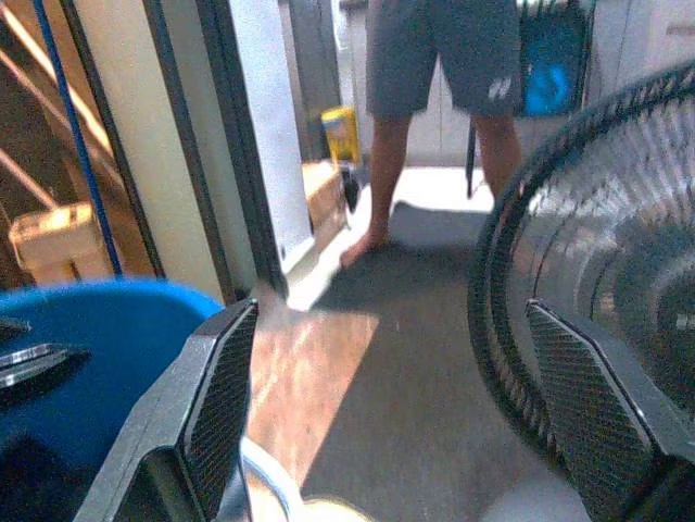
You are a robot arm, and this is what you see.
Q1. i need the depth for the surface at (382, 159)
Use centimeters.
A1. 133.8 cm

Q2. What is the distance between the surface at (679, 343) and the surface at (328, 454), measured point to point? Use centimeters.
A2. 64.6 cm

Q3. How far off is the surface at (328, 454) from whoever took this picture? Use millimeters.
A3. 793 mm

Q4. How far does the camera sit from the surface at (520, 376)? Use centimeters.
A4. 33.7 cm

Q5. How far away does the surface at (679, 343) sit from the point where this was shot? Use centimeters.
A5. 27.6 cm

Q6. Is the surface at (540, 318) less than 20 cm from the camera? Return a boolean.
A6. true

